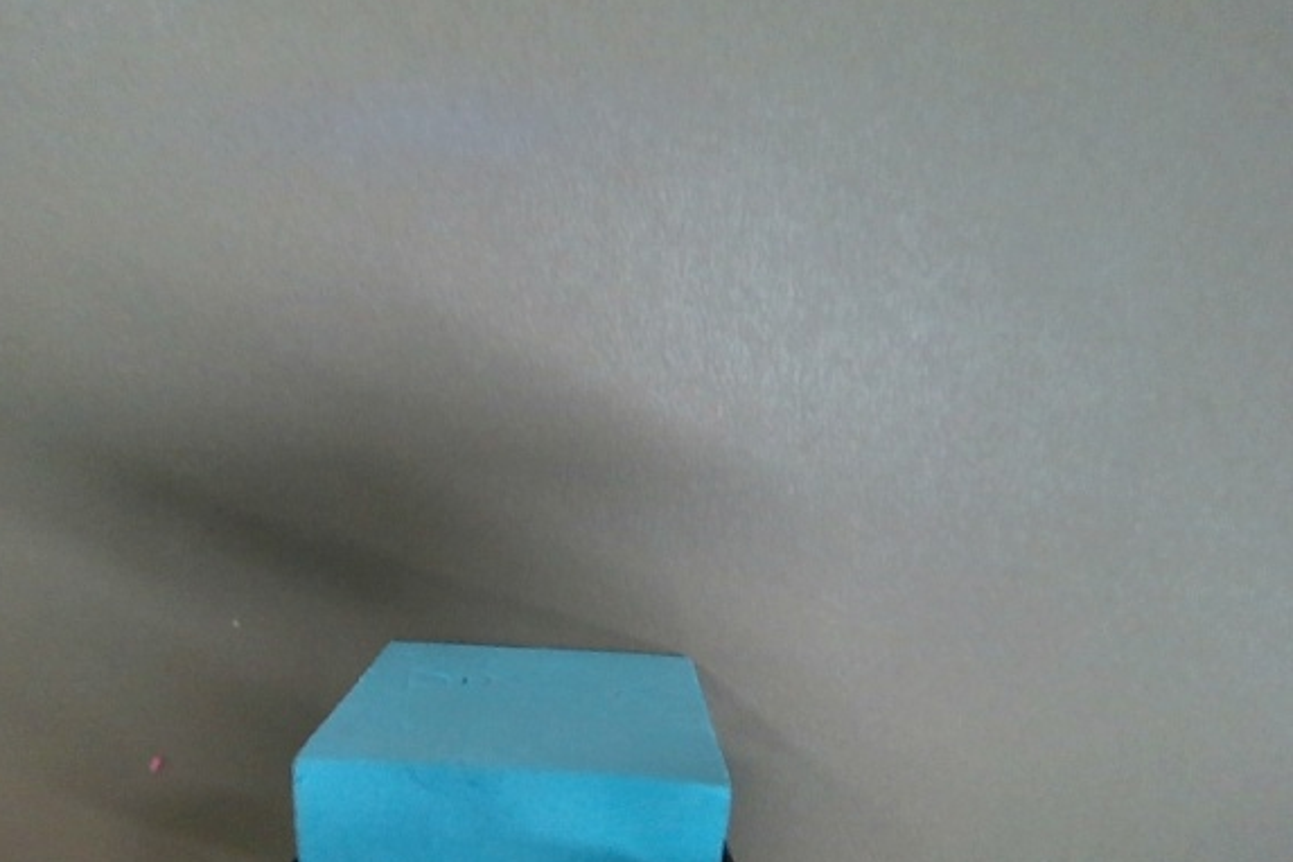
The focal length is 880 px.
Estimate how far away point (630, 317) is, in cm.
16.0
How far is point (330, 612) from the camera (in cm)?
17.2
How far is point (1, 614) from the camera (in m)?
0.173
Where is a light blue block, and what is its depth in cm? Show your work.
Position in the image: (513, 811)
Edges: (301, 857), (720, 857)
Span in the image = 720 - 301 = 419 px
True span ≈ 6.0 cm
Depth = focal length × true span / span in the image = 880 × 6.0 / 419 = 12.6 cm
